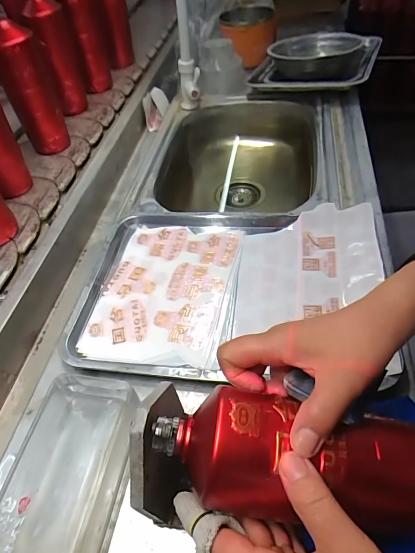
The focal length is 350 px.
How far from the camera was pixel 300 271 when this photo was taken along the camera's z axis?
0.493 metres

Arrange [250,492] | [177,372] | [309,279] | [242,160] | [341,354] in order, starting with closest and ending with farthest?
[250,492] < [341,354] < [177,372] < [309,279] < [242,160]

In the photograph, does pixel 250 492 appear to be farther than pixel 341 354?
No

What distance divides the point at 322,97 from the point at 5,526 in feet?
3.157

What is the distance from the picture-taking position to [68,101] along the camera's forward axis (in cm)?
82.4

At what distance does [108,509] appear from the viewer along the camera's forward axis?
0.285 meters

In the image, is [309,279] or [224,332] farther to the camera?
[309,279]

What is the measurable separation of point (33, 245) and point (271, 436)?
19.01 inches

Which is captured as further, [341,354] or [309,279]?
[309,279]

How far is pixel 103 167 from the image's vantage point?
70.1 cm

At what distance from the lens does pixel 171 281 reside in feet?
1.627

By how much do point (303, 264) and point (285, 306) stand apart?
0.262 ft

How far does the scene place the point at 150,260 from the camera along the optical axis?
53.4cm

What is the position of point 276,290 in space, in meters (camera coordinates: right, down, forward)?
(0.092, 0.023, 0.476)

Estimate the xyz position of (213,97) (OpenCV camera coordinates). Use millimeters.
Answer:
(13, -430, 940)

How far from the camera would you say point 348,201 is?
601mm

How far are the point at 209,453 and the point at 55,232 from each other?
1.425ft

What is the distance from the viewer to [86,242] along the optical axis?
65.6 cm

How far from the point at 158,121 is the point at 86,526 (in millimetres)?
893

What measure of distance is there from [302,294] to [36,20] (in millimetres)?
732

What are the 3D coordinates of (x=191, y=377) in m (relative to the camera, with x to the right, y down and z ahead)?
(-0.018, 0.113, 0.374)

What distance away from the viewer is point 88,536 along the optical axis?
26.1 centimetres

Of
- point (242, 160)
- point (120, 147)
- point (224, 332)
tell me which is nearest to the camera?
point (224, 332)
